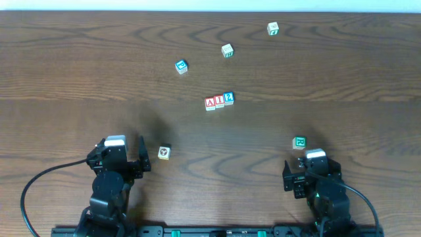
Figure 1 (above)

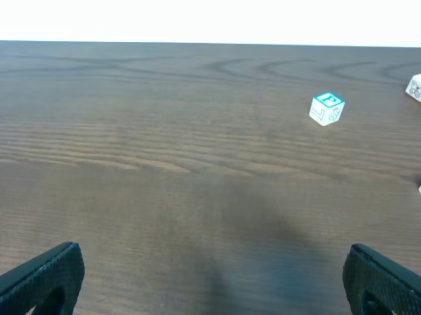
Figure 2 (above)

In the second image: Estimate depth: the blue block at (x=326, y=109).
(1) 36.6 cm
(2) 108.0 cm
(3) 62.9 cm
1
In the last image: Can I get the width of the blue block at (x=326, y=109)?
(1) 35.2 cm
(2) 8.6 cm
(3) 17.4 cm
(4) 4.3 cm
4
